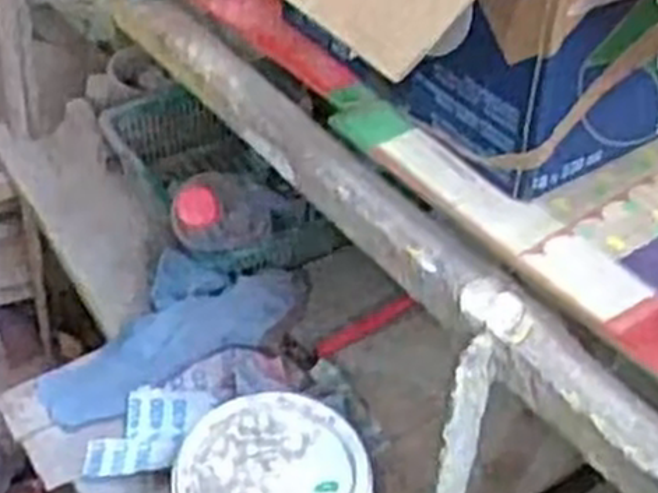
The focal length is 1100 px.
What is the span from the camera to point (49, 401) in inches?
36.15

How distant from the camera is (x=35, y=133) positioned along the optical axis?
3.792ft

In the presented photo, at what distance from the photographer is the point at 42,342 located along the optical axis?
1.33m

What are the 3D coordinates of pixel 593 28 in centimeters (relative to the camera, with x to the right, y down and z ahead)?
(13.8, -11.4, 56.4)

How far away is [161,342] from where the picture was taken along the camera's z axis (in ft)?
3.08

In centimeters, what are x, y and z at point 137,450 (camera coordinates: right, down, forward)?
(-15.0, 16.0, 88.6)

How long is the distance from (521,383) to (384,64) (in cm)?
19.2

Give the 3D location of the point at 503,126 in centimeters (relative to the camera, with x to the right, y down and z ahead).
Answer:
(9.7, -6.7, 60.0)

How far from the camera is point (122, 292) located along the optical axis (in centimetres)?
102.6

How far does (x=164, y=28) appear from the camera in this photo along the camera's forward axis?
0.80 m

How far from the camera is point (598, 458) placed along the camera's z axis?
1.823 feet

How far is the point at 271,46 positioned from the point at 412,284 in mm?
212

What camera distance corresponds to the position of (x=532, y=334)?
585 millimetres

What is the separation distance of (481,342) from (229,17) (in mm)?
319

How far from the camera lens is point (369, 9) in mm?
524
